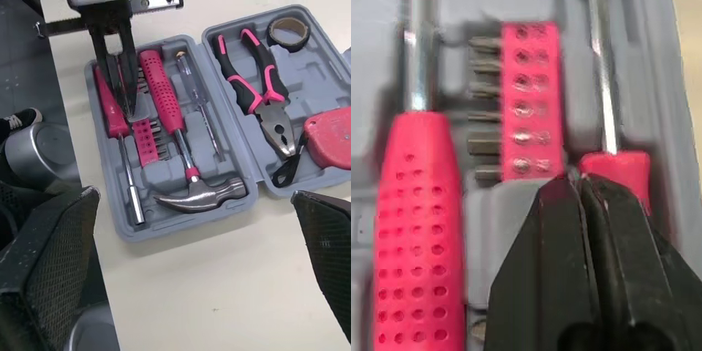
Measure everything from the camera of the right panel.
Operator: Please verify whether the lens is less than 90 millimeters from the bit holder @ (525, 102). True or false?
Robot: false
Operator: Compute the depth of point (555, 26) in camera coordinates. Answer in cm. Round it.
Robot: That's 12 centimeters.
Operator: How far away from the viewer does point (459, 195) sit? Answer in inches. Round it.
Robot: 4 inches from the camera.
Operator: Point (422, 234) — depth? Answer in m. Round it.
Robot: Roughly 0.11 meters from the viewpoint.
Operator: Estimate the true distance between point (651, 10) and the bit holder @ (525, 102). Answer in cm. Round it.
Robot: 5 centimeters or so.
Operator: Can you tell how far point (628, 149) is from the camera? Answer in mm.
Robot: It's roughly 120 millimeters from the lens.
